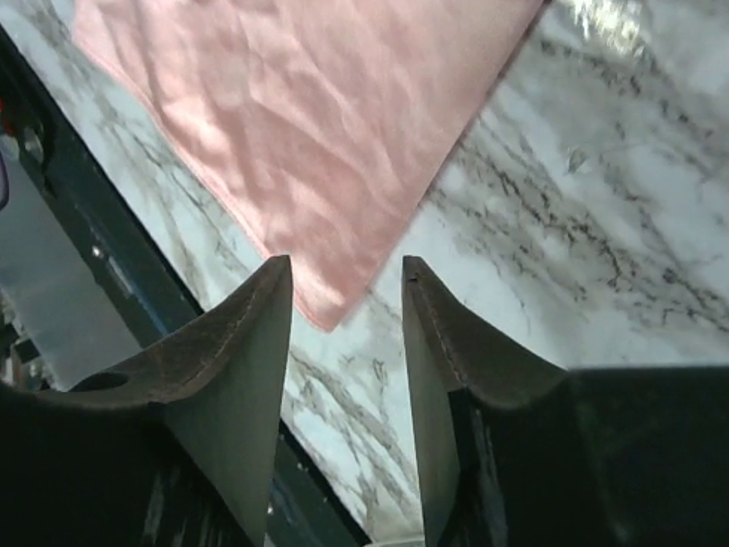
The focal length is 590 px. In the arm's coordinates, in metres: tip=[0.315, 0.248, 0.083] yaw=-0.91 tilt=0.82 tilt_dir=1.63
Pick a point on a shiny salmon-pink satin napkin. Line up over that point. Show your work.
Shiny salmon-pink satin napkin: at (313, 2)
Going straight down, the gripper lands at: (485, 184)
Gap right in the image: about -0.076 m
Gap up in the image: about 0.053 m
Image right, in the arm's axes = (cos(yaw), sin(yaw)) = (cos(-0.91), sin(-0.91)) = (0.614, -0.790)
Image up, in the arm's axes = (-sin(yaw), cos(yaw)) = (0.790, 0.614)
Move = gap right * image right + gap up * image up = -0.076 * (0.614, -0.790) + 0.053 * (0.790, 0.614) = (-0.005, 0.093) m
Goal = tip + move = (0.315, 0.248) + (-0.005, 0.093) = (0.310, 0.341) m
Distance to move = sqrt((-0.005)^2 + 0.093^2) = 0.093 m
Already lined up (within 0.02 m)? 0.093 >= 0.02, so no
